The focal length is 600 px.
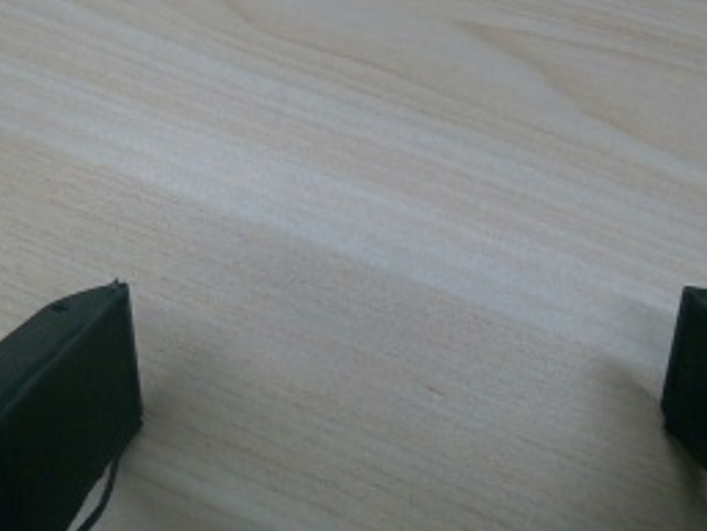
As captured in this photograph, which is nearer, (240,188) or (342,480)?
(342,480)

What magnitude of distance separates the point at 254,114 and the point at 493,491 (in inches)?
3.53

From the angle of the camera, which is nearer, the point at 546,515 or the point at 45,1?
the point at 546,515

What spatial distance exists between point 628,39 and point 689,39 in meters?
0.01

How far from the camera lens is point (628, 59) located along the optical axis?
0.459 feet

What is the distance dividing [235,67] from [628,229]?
0.09 metres

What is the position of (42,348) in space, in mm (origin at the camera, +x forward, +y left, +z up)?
(66, 35, -9)

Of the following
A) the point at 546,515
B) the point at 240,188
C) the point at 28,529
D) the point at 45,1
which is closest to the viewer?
the point at 28,529

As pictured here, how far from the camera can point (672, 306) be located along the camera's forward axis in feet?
0.36

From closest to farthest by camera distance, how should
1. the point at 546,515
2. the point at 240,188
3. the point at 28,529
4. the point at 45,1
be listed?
the point at 28,529, the point at 546,515, the point at 240,188, the point at 45,1

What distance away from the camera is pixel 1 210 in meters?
0.12

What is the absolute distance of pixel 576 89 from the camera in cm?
13.5

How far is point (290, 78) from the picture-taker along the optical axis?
136 millimetres

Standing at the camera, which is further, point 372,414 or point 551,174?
point 551,174

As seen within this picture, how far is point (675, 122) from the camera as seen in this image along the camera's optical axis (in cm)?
13.1

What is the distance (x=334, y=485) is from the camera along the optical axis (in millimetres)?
95

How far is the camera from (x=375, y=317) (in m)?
0.11

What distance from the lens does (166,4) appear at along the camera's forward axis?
14.8 centimetres

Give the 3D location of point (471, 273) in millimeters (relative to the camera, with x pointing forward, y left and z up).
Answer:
(113, -22, -2)

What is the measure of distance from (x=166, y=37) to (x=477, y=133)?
0.08 meters

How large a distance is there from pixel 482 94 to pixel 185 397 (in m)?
0.09

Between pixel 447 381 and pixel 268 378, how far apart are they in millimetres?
31

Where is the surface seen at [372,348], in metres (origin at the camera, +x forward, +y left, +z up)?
(0.106, -0.003, -0.015)
